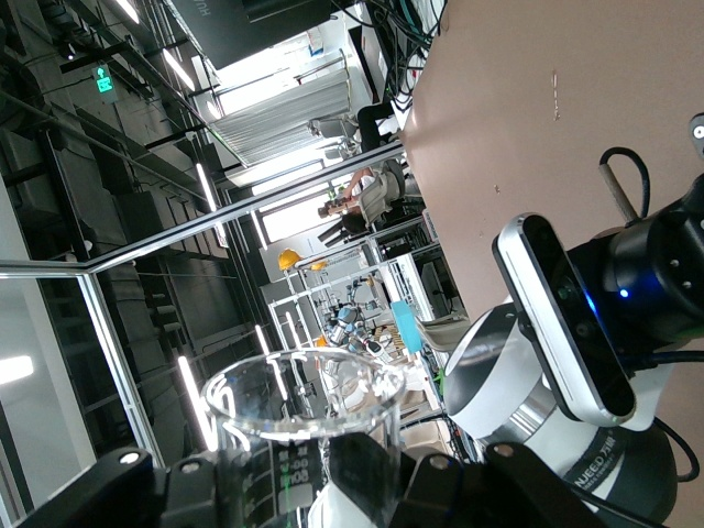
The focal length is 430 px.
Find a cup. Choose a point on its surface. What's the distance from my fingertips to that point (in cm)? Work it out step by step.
Where the fingertips would meet: at (326, 420), depth: about 16.4 cm
Cup: at (328, 477), depth: about 9.9 cm
Ahead = object depth - fingertip depth = 9.9 - 16.4 = -6.5 cm
Right of the fingertips: about 0.5 cm
Down from the fingertips: about -1.0 cm
Total distance = sqrt(ahead^2 + right^2 + down^2) = sqrt((-6.5)^2 + 0.5^2 + (-1.0)^2) = 6.6 cm
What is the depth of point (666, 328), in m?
0.215
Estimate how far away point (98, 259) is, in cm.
152.7
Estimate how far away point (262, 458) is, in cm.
9.9
